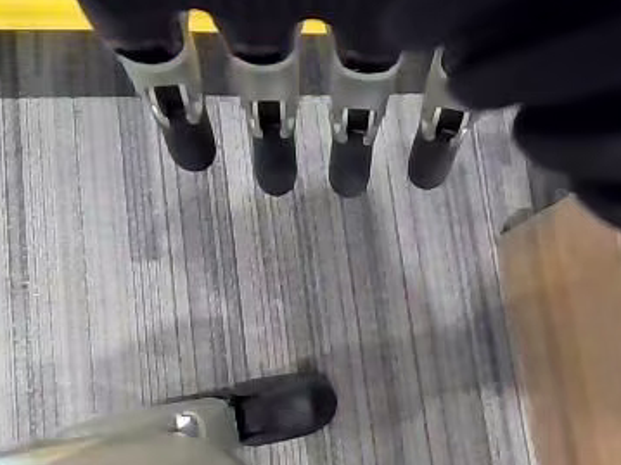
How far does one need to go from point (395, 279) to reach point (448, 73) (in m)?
0.500

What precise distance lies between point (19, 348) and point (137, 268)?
0.460 ft

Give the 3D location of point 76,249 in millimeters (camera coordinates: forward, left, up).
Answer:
(573, 244, -20)

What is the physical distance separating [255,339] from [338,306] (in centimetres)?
9.4

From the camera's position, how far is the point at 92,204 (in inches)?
23.12

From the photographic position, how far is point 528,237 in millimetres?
570

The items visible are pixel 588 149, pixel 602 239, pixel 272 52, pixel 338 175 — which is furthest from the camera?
pixel 602 239

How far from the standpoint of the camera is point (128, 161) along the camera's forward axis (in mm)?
602

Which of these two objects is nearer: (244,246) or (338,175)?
(338,175)

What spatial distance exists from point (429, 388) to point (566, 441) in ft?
0.478

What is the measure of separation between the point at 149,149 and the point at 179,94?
488mm

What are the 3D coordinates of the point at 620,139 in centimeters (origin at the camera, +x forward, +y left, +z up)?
(6.6, -3.7, 1.1)

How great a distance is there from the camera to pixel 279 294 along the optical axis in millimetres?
568

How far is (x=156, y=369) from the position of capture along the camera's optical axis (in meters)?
0.540

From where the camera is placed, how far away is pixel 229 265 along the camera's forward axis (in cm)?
57.4

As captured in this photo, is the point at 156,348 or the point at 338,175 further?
the point at 156,348

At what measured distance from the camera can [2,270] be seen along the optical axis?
22.23 inches

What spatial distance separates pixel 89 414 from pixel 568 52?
56.2 cm

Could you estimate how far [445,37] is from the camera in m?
0.077

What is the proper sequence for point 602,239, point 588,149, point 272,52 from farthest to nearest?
point 602,239 > point 272,52 > point 588,149

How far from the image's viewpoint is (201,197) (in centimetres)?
59.3

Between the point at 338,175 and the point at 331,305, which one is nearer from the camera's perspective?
the point at 338,175

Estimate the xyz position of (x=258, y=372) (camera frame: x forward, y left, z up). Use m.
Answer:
(0.545, 0.053, -0.145)
